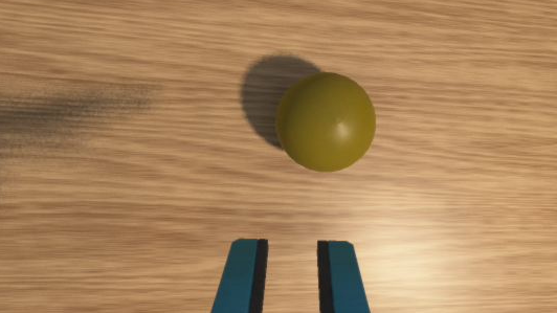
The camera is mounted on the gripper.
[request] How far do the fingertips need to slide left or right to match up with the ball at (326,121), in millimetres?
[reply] right by 12 millimetres
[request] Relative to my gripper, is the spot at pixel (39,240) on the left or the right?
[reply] left
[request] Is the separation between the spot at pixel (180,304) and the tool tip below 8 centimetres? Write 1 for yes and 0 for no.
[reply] 0
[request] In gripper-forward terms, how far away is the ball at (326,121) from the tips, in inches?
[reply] 2.6 inches
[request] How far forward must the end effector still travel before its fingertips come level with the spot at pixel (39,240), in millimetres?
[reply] 62 millimetres
